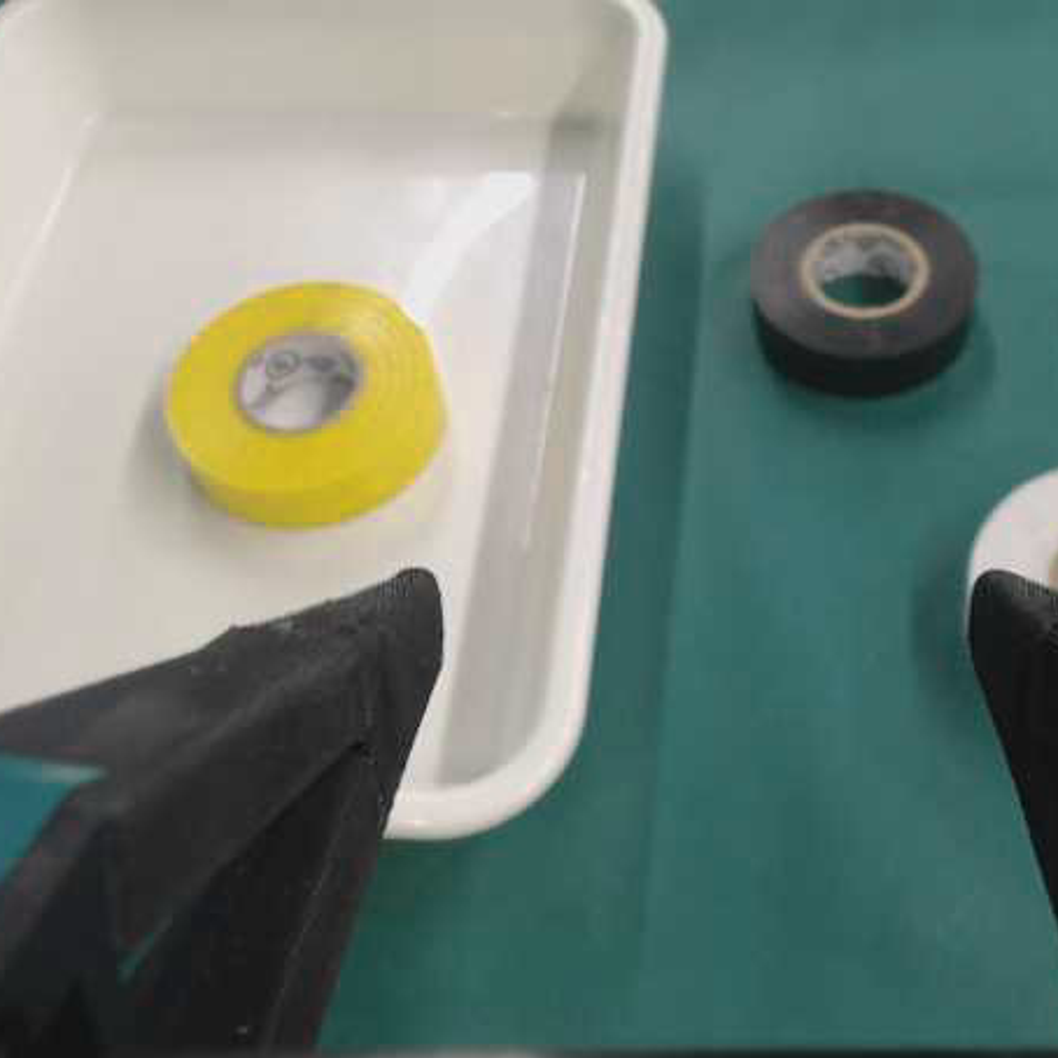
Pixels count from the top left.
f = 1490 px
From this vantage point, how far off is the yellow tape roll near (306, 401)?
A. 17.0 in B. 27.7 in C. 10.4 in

A. 17.0 in

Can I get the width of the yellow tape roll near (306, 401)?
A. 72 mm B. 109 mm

A. 72 mm

